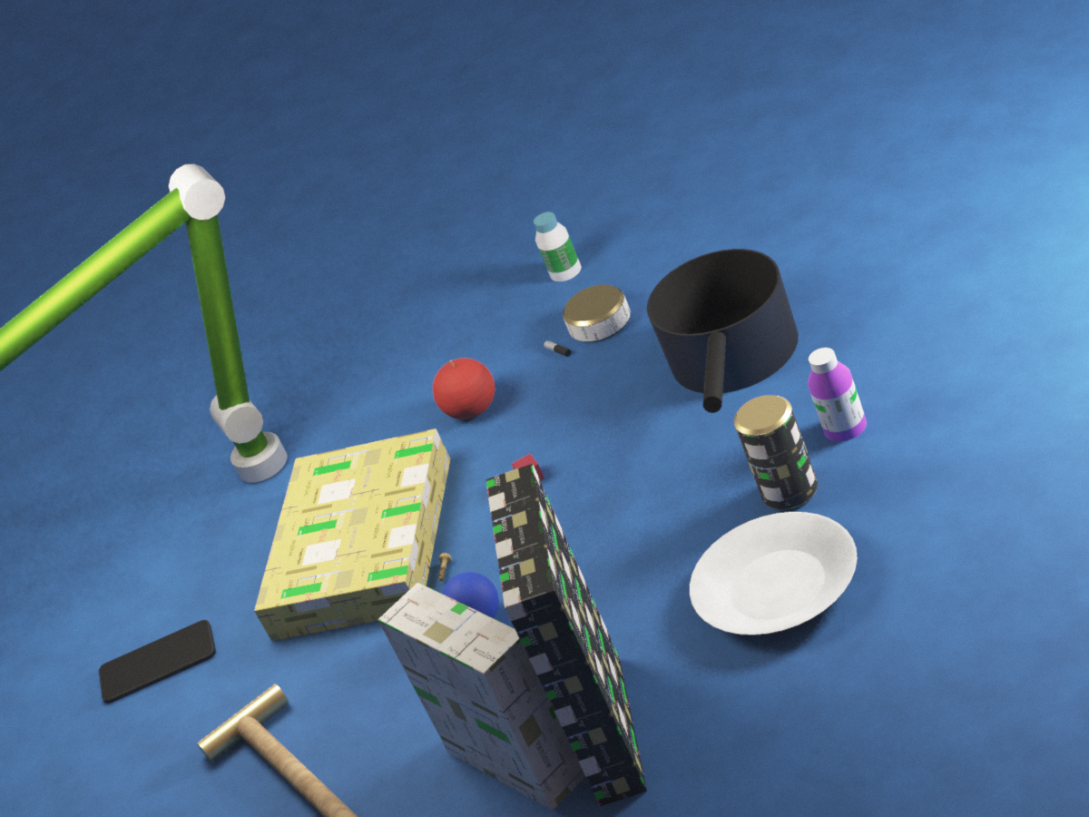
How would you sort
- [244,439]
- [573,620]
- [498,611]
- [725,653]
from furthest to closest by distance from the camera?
[244,439] > [498,611] > [725,653] > [573,620]

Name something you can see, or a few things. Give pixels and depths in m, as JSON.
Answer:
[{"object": "pot", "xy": [717, 305], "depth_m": 2.871}, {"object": "bottle", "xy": [555, 248], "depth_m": 3.038}]

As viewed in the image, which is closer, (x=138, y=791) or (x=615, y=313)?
(x=138, y=791)

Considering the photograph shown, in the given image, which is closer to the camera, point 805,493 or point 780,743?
point 780,743

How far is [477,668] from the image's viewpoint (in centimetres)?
220.3

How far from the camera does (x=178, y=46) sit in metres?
4.10

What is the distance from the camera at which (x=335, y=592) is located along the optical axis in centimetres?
262.5

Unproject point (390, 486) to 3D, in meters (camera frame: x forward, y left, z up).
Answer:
(2.750, 0.188, -0.095)

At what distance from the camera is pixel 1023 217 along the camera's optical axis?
282.9cm

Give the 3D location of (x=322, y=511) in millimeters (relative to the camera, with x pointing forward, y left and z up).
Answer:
(2757, 271, -126)

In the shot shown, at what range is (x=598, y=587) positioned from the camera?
255.7 centimetres

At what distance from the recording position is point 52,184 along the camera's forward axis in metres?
3.83

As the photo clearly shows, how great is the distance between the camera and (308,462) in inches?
112.12

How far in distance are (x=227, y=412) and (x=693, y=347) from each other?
2.015 ft

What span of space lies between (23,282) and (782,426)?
1.58 m

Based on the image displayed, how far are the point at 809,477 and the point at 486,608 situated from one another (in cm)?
39.2

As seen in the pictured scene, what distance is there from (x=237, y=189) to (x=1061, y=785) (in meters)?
1.91

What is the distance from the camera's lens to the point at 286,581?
267.3cm
